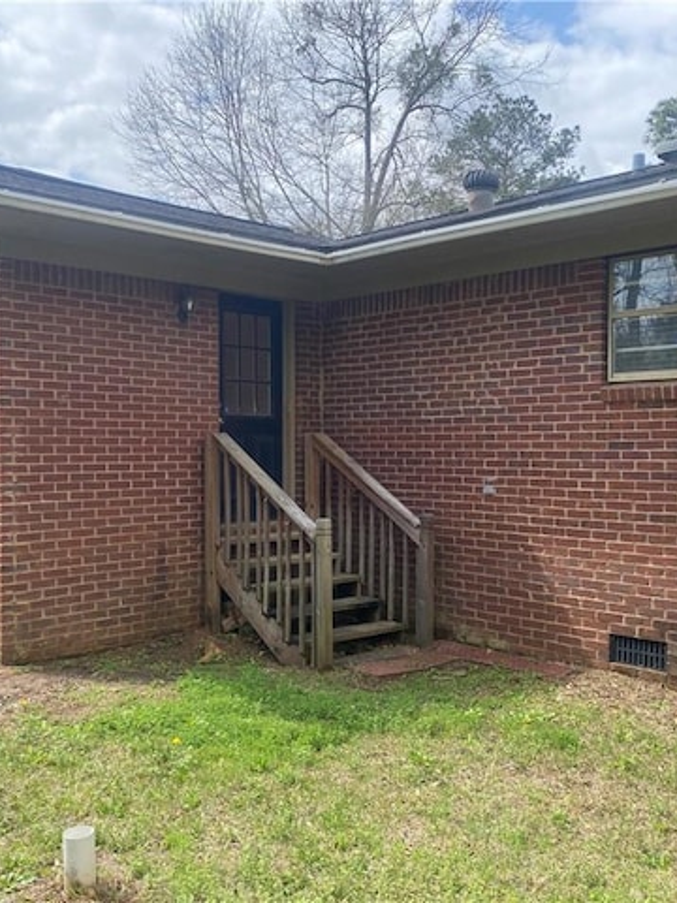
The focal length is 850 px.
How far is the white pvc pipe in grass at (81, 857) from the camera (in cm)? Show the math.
Edges: (79, 824), (79, 890)
Physical span ≈ 23.1 cm
Span in pixels = 890 − 824 = 66 px
Depth = focal length × physical span / span in pixels = 850 × 23.1 / 66 = 297.5 cm
